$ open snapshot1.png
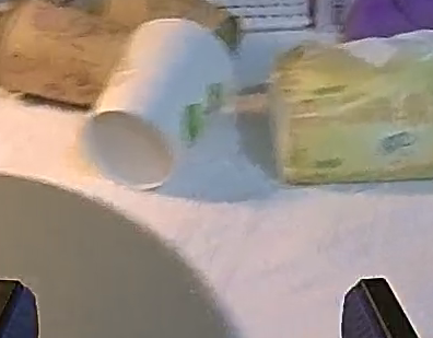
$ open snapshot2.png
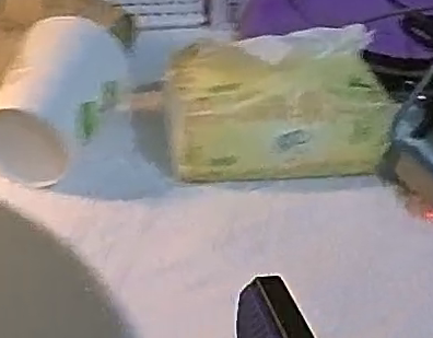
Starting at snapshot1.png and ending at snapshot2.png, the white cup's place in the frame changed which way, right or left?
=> left
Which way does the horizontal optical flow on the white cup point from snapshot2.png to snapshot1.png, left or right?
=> right
